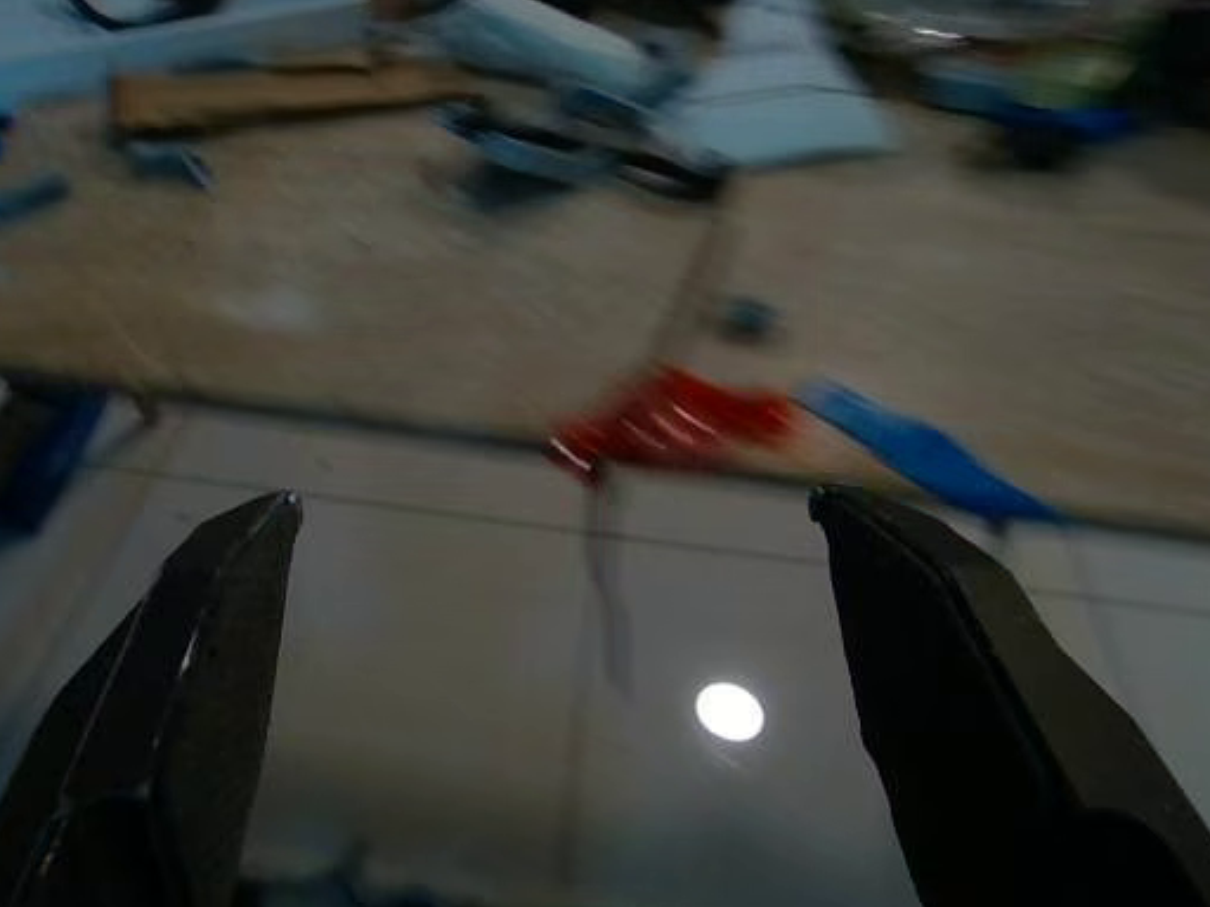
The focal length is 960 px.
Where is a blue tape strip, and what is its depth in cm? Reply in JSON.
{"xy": [918, 449], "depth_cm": 24.1}
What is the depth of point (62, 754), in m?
0.069
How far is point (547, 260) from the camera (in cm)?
30.1
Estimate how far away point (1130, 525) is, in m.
0.229
